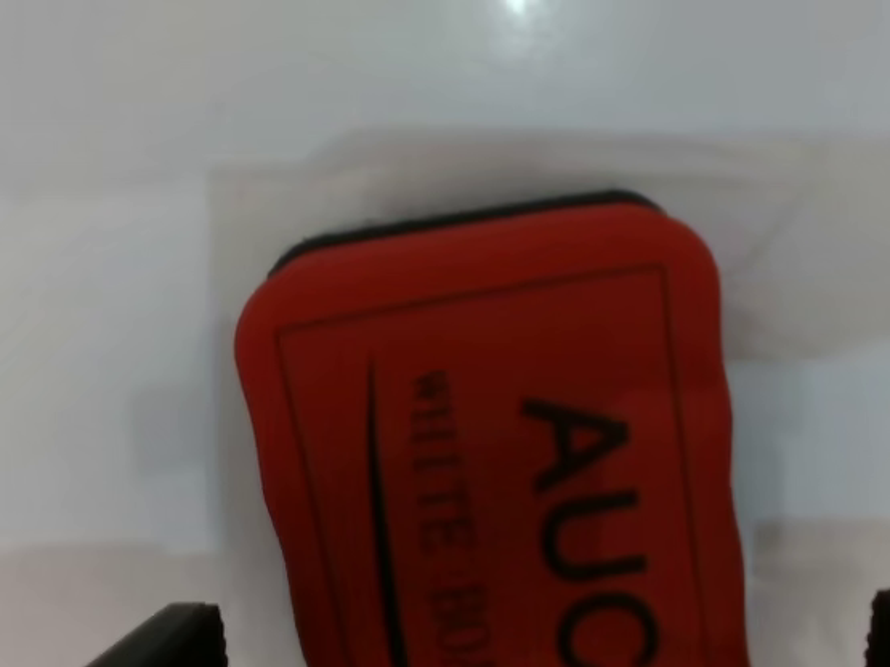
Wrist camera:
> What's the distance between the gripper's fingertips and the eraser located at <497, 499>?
2.4 cm
